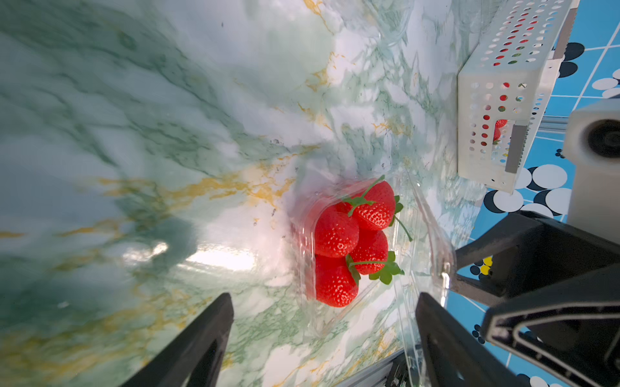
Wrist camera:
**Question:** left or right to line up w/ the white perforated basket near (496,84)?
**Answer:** right

